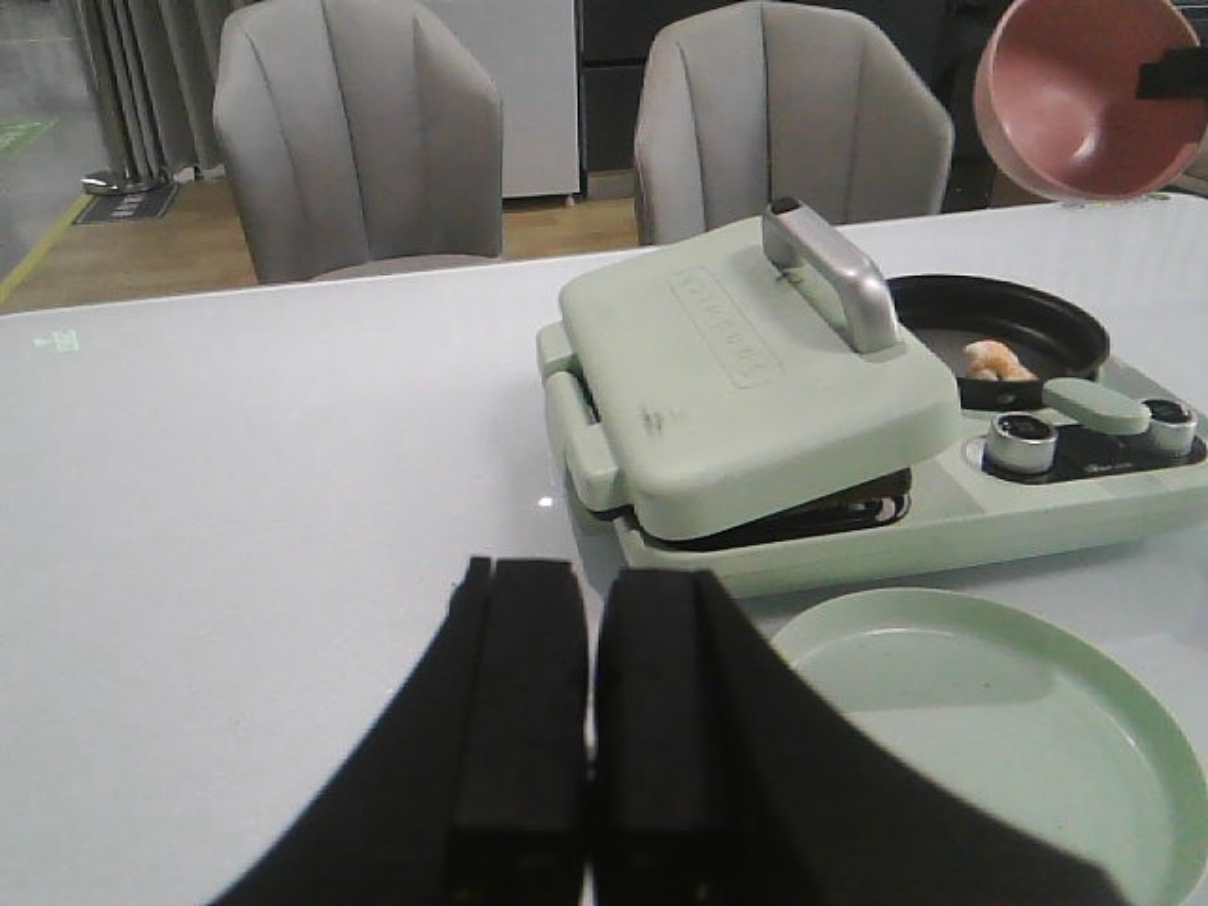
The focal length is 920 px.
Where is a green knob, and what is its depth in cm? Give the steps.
Position in the image: (1080, 401)
Endpoints: (1046, 383), (1145, 430)
Size in pixels = sqrt((1145 - 1046)^2 + (430 - 383)^2) = 110 px
Physical size: about 5.6 cm
Distance from the camera = focal length * physical size / size in pixels = 920 * 5.6 / 110 = 46.8 cm
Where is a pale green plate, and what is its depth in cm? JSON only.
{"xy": [982, 727], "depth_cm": 41.5}
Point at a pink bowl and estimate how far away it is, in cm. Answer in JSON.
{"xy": [1095, 95], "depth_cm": 56.7}
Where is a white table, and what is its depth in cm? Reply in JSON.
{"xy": [248, 489], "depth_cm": 59.6}
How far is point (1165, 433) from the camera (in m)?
0.497
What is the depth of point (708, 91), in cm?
137.6
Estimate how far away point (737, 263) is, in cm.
57.4
